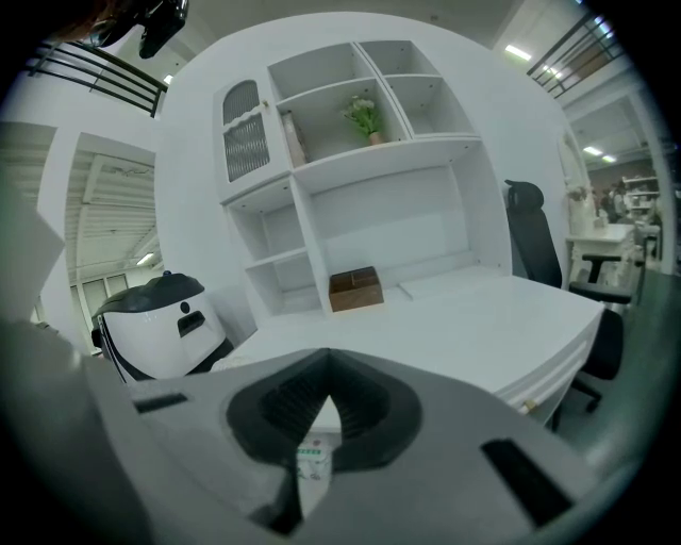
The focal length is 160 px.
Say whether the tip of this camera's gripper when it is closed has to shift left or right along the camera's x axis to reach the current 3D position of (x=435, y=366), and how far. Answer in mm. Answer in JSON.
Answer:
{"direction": "right", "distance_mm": 169}

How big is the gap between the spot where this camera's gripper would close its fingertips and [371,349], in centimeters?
25.2

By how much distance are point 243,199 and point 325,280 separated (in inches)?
16.31

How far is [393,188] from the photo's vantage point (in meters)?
0.644

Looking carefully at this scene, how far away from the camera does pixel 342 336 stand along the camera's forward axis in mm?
399

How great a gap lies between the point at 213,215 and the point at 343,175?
29.63 inches

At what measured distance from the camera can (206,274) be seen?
83.1 cm

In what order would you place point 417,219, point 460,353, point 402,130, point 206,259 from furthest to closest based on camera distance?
point 206,259 → point 417,219 → point 402,130 → point 460,353

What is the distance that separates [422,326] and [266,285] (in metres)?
0.602

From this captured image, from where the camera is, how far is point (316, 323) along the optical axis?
519 mm

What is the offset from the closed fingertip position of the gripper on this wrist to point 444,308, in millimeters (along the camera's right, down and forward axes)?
(298, 45, 280)

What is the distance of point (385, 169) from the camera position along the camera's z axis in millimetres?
580

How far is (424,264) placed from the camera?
2.203 ft

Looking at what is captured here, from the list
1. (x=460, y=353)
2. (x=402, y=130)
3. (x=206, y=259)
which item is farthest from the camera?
(x=206, y=259)

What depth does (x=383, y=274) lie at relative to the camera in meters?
0.702

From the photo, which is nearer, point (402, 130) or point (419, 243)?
point (402, 130)

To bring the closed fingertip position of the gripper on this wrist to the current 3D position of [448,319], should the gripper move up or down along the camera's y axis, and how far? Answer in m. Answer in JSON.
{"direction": "down", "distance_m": 0.060}

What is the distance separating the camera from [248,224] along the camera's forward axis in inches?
23.81

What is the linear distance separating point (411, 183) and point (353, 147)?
30.0 centimetres

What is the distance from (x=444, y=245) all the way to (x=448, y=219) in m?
0.121

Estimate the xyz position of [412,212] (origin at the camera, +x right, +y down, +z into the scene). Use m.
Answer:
(0.333, -0.267, 0.653)

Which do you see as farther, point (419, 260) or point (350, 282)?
point (419, 260)

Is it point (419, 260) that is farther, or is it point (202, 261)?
point (202, 261)

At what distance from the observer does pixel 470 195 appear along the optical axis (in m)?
0.535

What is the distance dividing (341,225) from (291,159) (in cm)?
33.9

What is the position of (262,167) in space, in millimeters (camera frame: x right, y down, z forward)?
(-246, -344, 446)

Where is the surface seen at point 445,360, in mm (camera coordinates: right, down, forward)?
(183, 150, 224)
